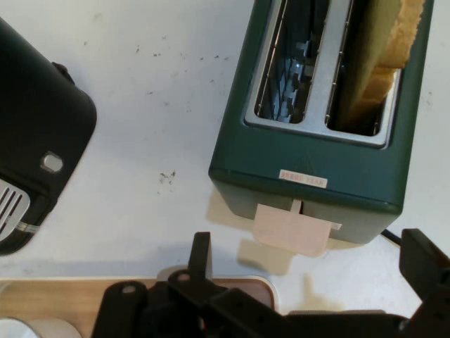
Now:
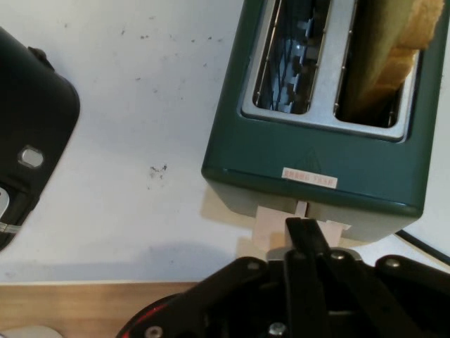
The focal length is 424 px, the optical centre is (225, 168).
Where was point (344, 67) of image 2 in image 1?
[335, 83]
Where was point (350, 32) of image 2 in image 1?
[341, 52]
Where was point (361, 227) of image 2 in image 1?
[351, 226]
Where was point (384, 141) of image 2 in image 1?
[369, 148]
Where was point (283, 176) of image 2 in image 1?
[280, 177]
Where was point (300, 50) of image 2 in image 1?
[299, 68]
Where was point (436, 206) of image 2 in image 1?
[423, 212]
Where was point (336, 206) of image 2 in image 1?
[326, 204]
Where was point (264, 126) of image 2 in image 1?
[263, 133]
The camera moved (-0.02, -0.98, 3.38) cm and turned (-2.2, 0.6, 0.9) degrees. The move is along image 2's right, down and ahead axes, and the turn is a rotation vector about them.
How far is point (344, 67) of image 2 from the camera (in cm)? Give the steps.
In image 1: (335, 83)
Lens distortion: small
Corrected for the turn = (335, 83) rotated by (2.2, -0.6, -0.9) degrees = (330, 64)
Parallax in x = 330 − 344 = -14 px
Pixels from centre = 330 − 225 = 105 px
Depth = (focal length × move right − pixels from centre × move ahead) ÷ parallax = (424 × (-0.02) − 105 × 3.38) ÷ (-14) = (-8.48 − 354.9) ÷ (-14) = -363.38 ÷ (-14) = 26.0 cm
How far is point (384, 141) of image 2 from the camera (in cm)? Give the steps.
In image 1: (369, 148)
Lens distortion: small
Corrected for the turn = (369, 148) rotated by (2.2, -0.6, -0.9) degrees = (364, 130)
Parallax in x = 364 − 384 = -20 px
Pixels from centre = 364 − 225 = 139 px
Depth = (focal length × move right − pixels from centre × move ahead) ÷ parallax = (424 × (-0.02) − 139 × 3.38) ÷ (-20) = (-8.48 − 469.82) ÷ (-20) = -478.3 ÷ (-20) = 23.9 cm
